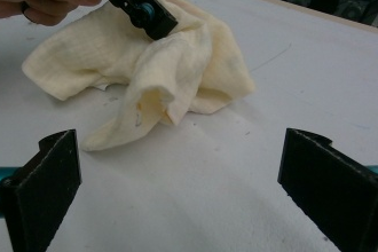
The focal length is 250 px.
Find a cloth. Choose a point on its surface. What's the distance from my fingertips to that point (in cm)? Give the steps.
Where the fingertips would meet: at (172, 147), depth ≈ 11.2 cm
Cloth: at (157, 69), depth ≈ 16.3 cm
Ahead = object depth - fingertip depth = 16.3 - 11.2 = 5.1 cm
Right of the fingertips ≈ -0.6 cm
Down from the fingertips ≈ -4.8 cm
Straight-line distance = sqrt(ahead^2 + right^2 + down^2) = sqrt(5.1^2 + (-0.6)^2 + (-4.8)^2) = 7.0 cm
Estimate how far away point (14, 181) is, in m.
0.07
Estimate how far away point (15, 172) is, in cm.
7.1
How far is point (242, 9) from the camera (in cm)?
39.4
